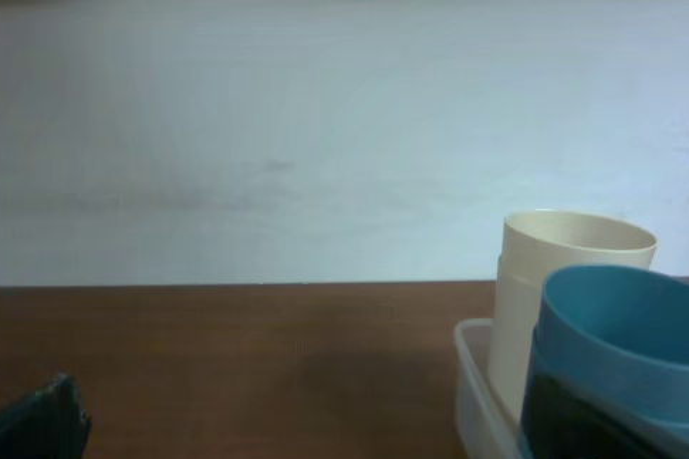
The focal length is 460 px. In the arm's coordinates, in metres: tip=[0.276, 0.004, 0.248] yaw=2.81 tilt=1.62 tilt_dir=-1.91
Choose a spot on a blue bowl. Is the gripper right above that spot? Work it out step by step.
Blue bowl: pixel (644, 338)
Going straight down, the gripper lands: below the picture
Error right in the picture ≈ 0.187 m
Error up in the picture ≈ 0.136 m
Picture right, in the arm's axes = (cos(yaw), sin(yaw)) = (cos(2.81), sin(2.81)) = (-0.946, 0.326)
Picture up, in the arm's axes = (-sin(yaw), cos(yaw)) = (-0.326, -0.946)
Move = error right * picture right + error up * picture up = 0.187 * (-0.946, 0.326) + 0.136 * (-0.326, -0.946) = (-0.221, -0.068) m
Goal = tip + move = (0.276, 0.004) + (-0.221, -0.068) = (0.055, -0.064) m
Length of the move = sqrt((-0.221)^2 + (-0.068)^2) = 0.231 m
Lined up (within 0.02 m)? 0.231 >= 0.02, so no
